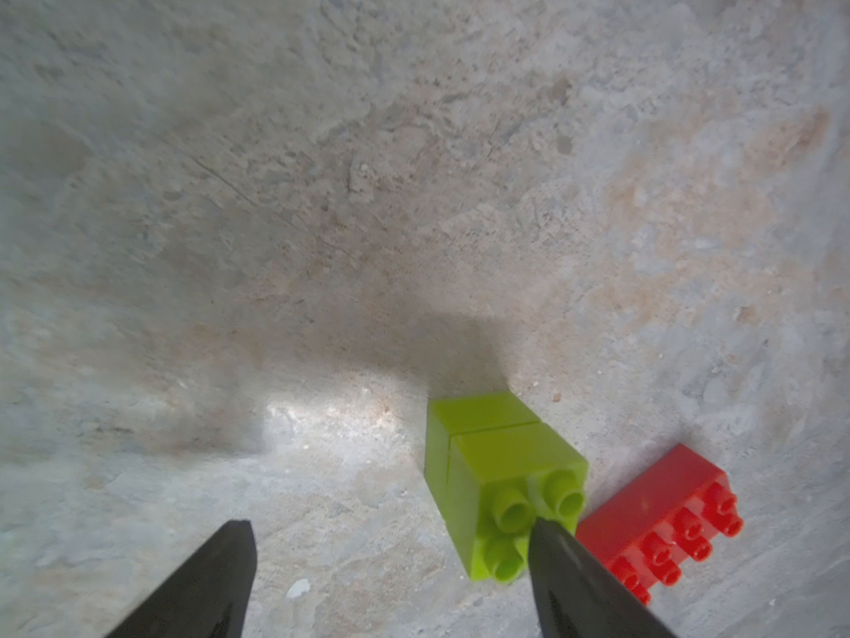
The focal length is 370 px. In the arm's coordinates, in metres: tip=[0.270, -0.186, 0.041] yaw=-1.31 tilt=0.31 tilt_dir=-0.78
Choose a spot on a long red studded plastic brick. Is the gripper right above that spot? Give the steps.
Long red studded plastic brick: pixel (663, 517)
Going straight down, the gripper lands at: (370, 457)
Gap right in the image ≈ 0.114 m
Gap up in the image ≈ -0.035 m
Image right, in the arm's axes = (cos(yaw), sin(yaw)) = (cos(-1.31), sin(-1.31)) = (0.258, -0.966)
Image up, in the arm's axes = (-sin(yaw), cos(yaw)) = (0.966, 0.258)
Move = gap right · image right + gap up · image up = 0.114 · (0.258, -0.966) + (-0.035) · (0.966, 0.258) = (-0.004, -0.119) m
New position = tip + move = (0.270, -0.186) + (-0.004, -0.119) = (0.266, -0.305) m
Distance to move = √((-0.004)² + (-0.119)²) = 0.119 m
Lined up (within 0.02 m)? 0.119 ≥ 0.02, so no
